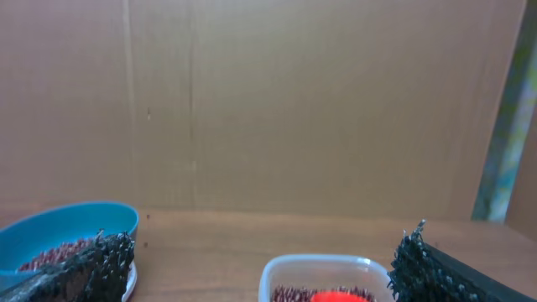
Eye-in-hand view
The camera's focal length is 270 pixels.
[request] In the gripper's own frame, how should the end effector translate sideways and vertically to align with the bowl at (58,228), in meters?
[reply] left by 0.315; down by 0.206
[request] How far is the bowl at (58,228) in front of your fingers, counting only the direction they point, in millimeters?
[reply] 246
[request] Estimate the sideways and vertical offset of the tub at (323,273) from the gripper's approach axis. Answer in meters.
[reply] right by 0.075; down by 0.228
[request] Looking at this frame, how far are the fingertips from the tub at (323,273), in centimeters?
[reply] 30.6
